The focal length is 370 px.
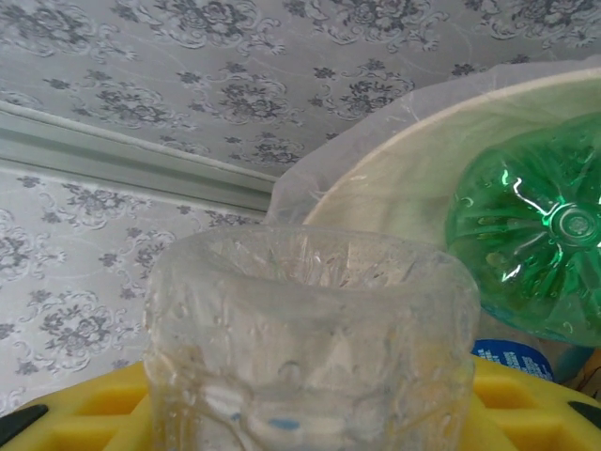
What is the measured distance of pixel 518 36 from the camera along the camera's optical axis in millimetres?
200

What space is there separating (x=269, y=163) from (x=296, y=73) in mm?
142

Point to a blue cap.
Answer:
(512, 359)

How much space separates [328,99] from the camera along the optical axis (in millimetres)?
261

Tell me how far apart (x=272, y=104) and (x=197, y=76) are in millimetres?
57

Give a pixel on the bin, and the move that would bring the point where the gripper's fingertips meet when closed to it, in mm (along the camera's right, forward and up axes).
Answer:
(404, 179), offset (46, 74, 56)

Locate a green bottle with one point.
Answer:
(540, 236)

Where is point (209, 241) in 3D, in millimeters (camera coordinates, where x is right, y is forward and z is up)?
(-32, 130, -5)

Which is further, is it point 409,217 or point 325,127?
point 325,127

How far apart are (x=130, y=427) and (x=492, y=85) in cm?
13.1

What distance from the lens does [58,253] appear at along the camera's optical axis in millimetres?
298

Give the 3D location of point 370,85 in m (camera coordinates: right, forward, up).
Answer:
(0.046, 0.245, 0.094)

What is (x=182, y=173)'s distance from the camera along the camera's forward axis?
34.6 centimetres

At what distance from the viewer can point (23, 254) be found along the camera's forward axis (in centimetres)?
28.3

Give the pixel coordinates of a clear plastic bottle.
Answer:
[310,329]

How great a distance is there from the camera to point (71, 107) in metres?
0.27

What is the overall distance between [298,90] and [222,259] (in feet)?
0.54

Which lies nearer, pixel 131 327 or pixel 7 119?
pixel 7 119

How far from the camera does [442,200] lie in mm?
185

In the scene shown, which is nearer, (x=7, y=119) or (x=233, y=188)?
(x=7, y=119)

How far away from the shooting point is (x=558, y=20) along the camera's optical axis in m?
0.19
